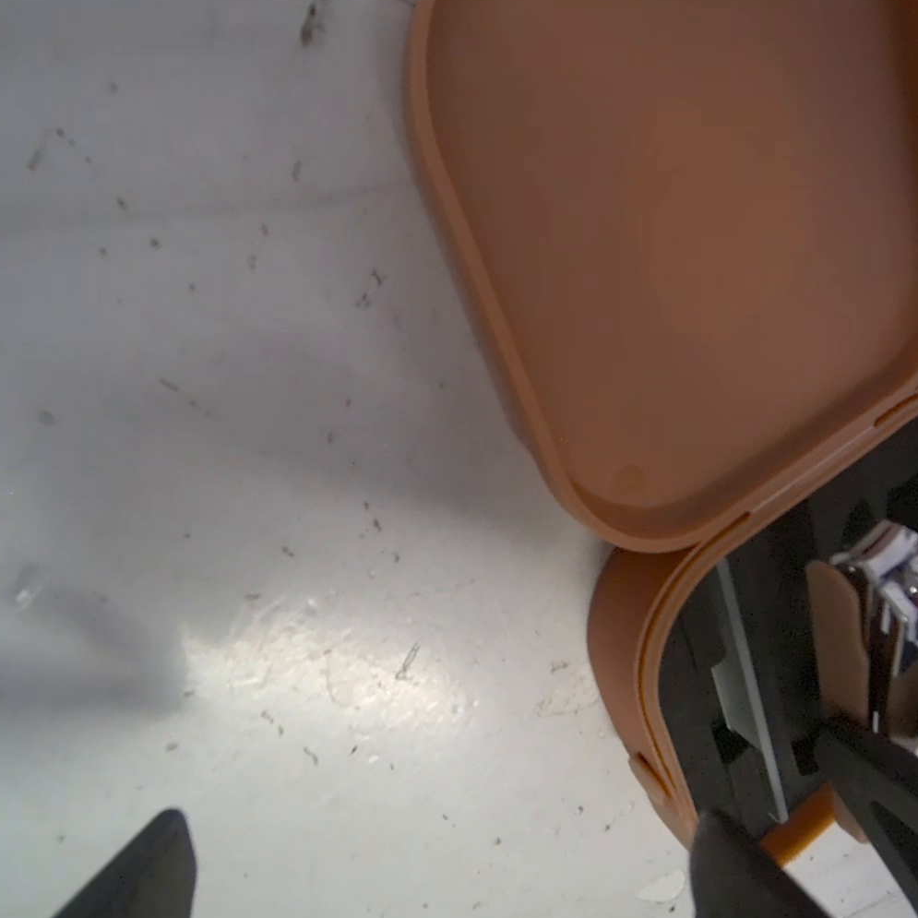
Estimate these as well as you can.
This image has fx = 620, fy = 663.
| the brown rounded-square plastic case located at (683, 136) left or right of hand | right |
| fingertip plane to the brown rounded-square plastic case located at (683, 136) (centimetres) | 6.4 |
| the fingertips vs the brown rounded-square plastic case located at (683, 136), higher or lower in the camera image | lower |
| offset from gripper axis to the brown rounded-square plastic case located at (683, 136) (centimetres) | right 4.1; up 9.1 |
